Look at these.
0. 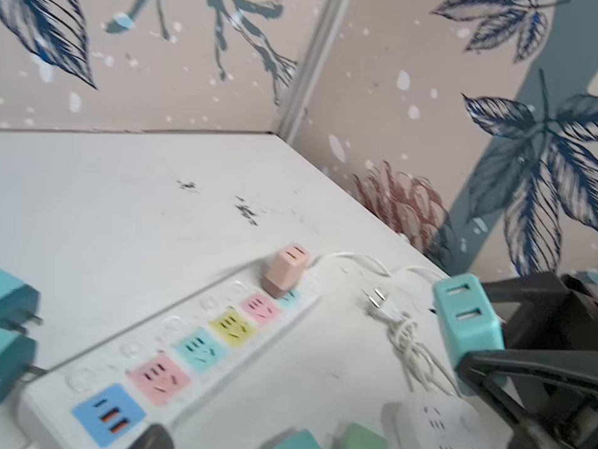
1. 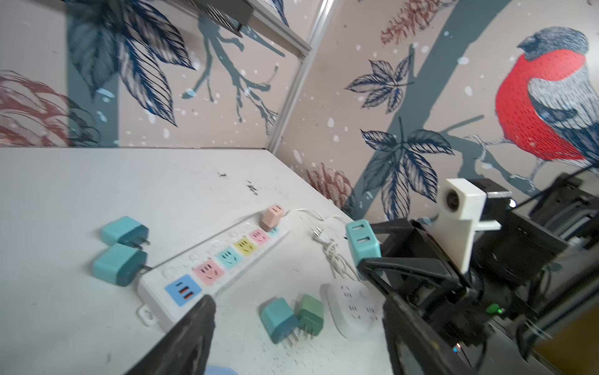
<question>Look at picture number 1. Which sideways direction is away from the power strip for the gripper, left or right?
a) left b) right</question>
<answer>b</answer>
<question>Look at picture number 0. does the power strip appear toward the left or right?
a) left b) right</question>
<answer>a</answer>
